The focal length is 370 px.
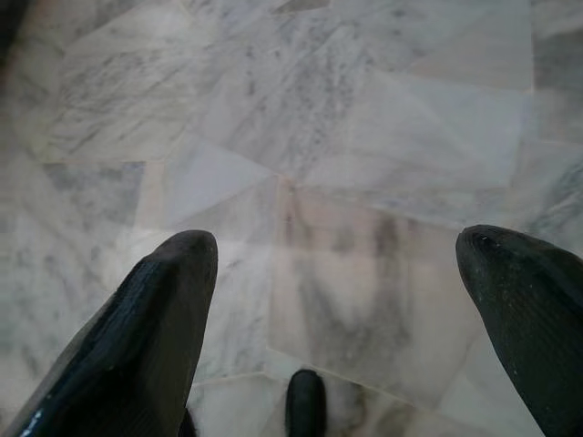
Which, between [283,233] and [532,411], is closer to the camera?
[532,411]

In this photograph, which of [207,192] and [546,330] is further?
[207,192]

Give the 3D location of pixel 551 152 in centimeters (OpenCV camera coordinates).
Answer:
(55.6, -13.3, 78.1)

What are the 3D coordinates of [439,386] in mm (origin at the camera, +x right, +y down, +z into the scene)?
(258, 295, 635)

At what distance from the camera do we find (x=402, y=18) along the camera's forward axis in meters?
0.872

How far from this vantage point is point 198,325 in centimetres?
7.8

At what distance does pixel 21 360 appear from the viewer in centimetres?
79.3

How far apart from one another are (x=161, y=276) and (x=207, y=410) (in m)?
0.720

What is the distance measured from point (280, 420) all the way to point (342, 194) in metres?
0.440

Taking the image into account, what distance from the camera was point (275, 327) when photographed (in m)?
0.704

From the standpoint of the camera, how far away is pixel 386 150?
789mm

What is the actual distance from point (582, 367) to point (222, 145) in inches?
32.61

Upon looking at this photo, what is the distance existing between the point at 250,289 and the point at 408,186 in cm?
38.2

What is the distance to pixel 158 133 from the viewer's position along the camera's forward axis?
88.3 cm

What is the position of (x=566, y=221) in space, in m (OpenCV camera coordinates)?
(0.526, 0.012, 0.700)

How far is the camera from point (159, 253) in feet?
0.260

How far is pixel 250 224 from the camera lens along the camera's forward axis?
2.531 feet

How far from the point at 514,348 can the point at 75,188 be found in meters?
0.982

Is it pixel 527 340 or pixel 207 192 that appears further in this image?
pixel 207 192

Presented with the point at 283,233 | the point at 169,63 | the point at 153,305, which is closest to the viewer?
the point at 153,305

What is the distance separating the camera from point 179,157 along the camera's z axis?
854 mm

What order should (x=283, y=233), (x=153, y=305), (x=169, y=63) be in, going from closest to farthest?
(x=153, y=305)
(x=283, y=233)
(x=169, y=63)

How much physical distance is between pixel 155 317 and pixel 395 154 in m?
0.780
